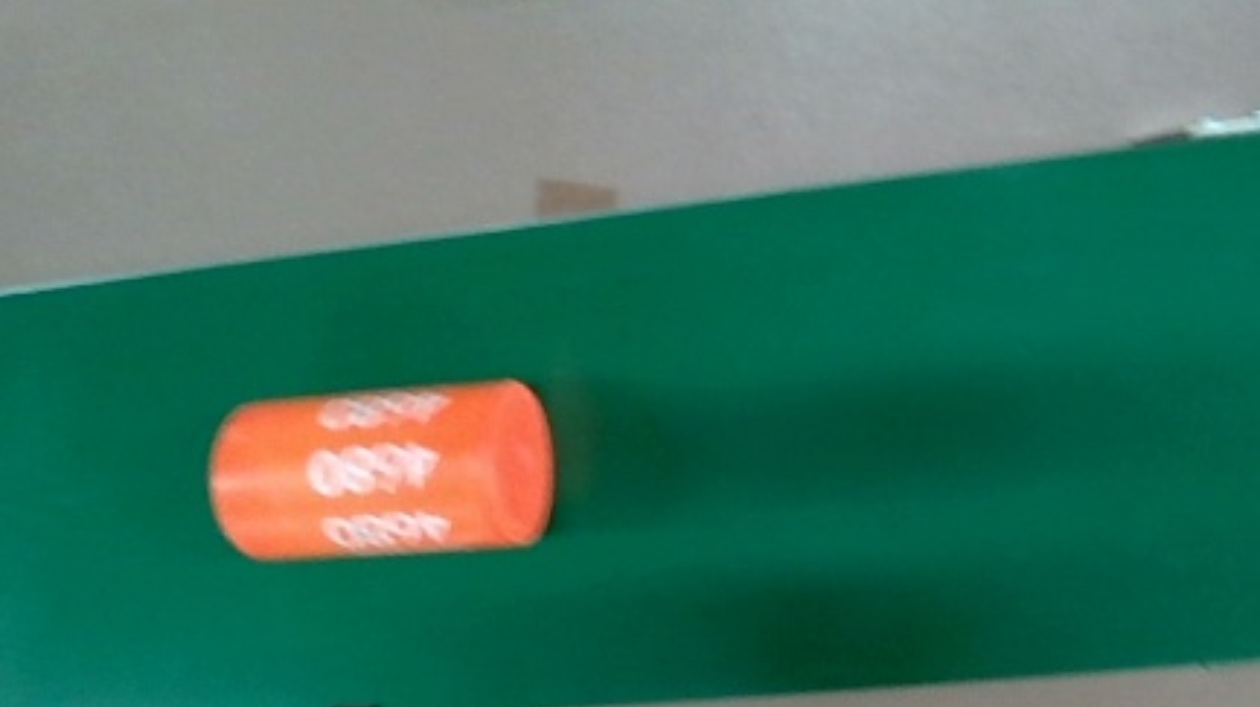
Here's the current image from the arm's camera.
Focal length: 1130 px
width of the orange cylinder in scene	4 centimeters
